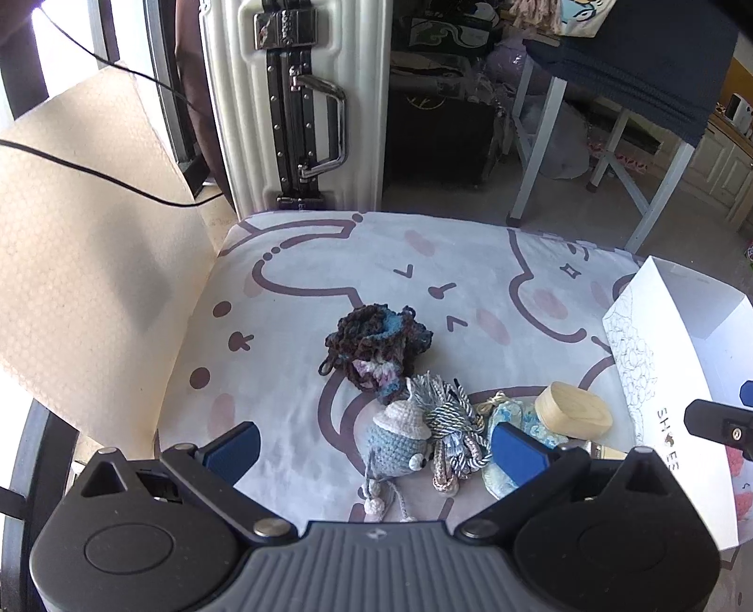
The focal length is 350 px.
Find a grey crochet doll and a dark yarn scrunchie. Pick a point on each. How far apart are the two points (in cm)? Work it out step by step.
Grey crochet doll: pixel (398, 434), depth ≈ 24.5 cm
Dark yarn scrunchie: pixel (377, 334), depth ≈ 28.7 cm
Gap across the image ≈ 7.4 cm
Depth gap = 28.7 − 24.5 = 4.2 cm
Total distance = √(gap across the image² + depth gap²) = √(7.4² + 4.2²) = 8.5 cm
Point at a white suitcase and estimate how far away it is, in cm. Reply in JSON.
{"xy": [299, 73], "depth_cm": 30.8}
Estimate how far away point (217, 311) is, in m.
0.37
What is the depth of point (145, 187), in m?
0.29
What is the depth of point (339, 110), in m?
0.35
